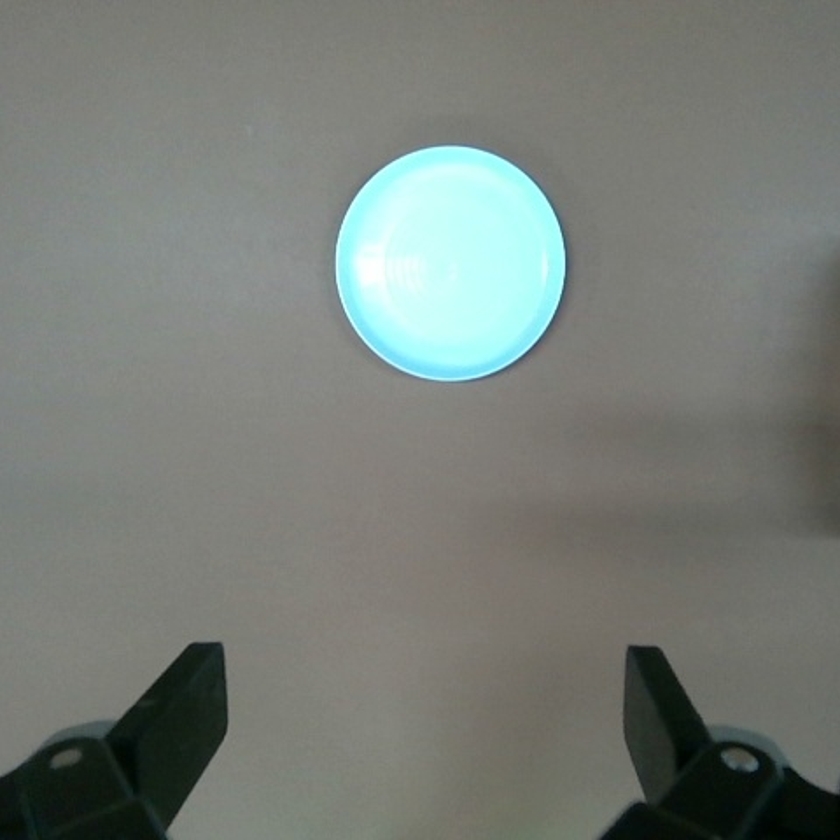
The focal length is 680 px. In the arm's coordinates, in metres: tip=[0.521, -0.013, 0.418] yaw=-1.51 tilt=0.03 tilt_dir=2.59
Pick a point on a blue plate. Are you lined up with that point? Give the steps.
Blue plate: at (452, 258)
Going straight down, the gripper lands at: (463, 446)
Error right in the image ~ -0.004 m
Error up in the image ~ 0.158 m
Image right, in the arm's axes = (cos(yaw), sin(yaw)) = (cos(-1.51), sin(-1.51)) = (0.061, -0.998)
Image up, in the arm's axes = (-sin(yaw), cos(yaw)) = (0.998, 0.061)
Move = error right * image right + error up * image up = -0.004 * (0.061, -0.998) + 0.158 * (0.998, 0.061) = (0.157, 0.014) m
New position = tip + move = (0.521, -0.013) + (0.157, 0.014) = (0.678, 0.001) m
Length of the move = sqrt(0.157**2 + 0.014**2) = 0.158 m
Lined up (within 0.02 m)? 0.158 >= 0.02, so no
